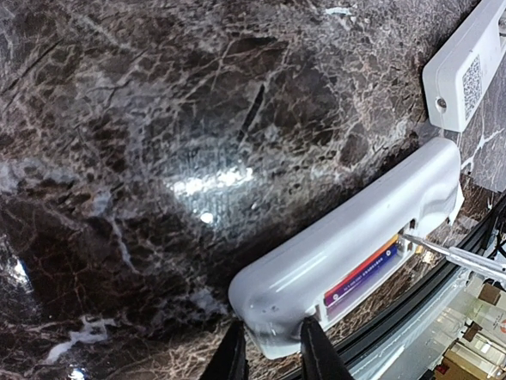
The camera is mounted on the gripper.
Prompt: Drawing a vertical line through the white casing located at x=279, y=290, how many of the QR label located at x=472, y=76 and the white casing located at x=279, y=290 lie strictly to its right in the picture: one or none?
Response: one

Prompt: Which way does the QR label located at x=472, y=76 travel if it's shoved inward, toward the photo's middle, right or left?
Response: left

